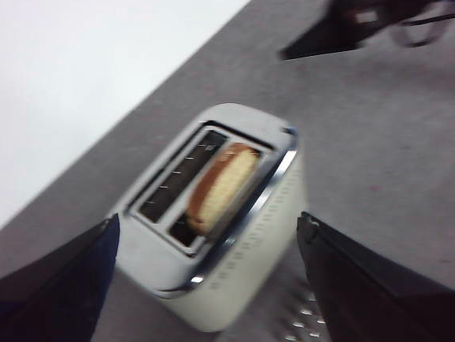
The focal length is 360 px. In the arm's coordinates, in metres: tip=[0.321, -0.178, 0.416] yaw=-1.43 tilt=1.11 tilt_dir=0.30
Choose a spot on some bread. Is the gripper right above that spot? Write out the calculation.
Bread: at (233, 166)
Where the gripper would land: below the image
Offset right in the image ≈ -0.030 m
Offset up in the image ≈ 0.178 m
Image right, in the arm's axes = (cos(yaw), sin(yaw)) = (cos(-1.43), sin(-1.43)) = (0.140, -0.990)
Image up, in the arm's axes = (-sin(yaw), cos(yaw)) = (0.990, 0.140)
Move = offset right × image right + offset up × image up = -0.030 × (0.140, -0.990) + 0.178 × (0.990, 0.140) = (0.172, 0.055) m
Goal = tip + move = (0.321, -0.178) + (0.172, 0.055) = (0.493, -0.123) m
Distance to move = √(0.172² + 0.055²) = 0.181 m
Lined up (within 0.02 m)? 0.181 ≥ 0.02, so no
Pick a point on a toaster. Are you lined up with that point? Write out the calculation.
Toaster: at (205, 276)
Where the gripper would land: below the image
Offset right in the image ≈ -0.076 m
Offset up in the image ≈ 0.079 m
Image right, in the arm's axes = (cos(yaw), sin(yaw)) = (cos(-1.43), sin(-1.43)) = (0.140, -0.990)
Image up, in the arm's axes = (-sin(yaw), cos(yaw)) = (0.990, 0.140)
Move = offset right × image right + offset up × image up = -0.076 × (0.140, -0.990) + 0.079 × (0.990, 0.140) = (0.068, 0.086) m
Goal = tip + move = (0.321, -0.178) + (0.068, 0.086) = (0.389, -0.092) m
Distance to move = √(0.068² + 0.086²) = 0.110 m
Lined up (within 0.02 m)? 0.110 ≥ 0.02, so no
